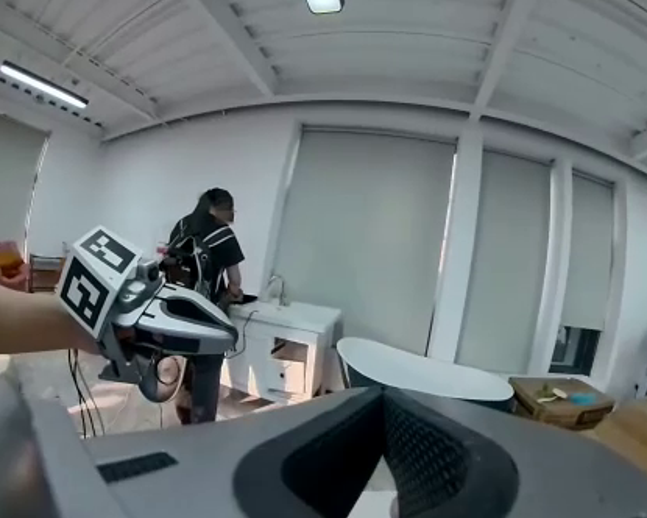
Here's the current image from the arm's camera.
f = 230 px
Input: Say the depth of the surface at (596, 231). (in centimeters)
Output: 134.3 centimeters
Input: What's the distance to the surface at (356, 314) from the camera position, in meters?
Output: 2.070 meters
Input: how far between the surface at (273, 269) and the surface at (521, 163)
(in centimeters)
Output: 263.0 centimeters
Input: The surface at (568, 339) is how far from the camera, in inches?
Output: 61.3 inches
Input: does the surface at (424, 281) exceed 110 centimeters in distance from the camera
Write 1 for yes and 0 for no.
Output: 1
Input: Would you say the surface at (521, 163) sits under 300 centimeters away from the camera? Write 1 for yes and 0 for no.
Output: 1
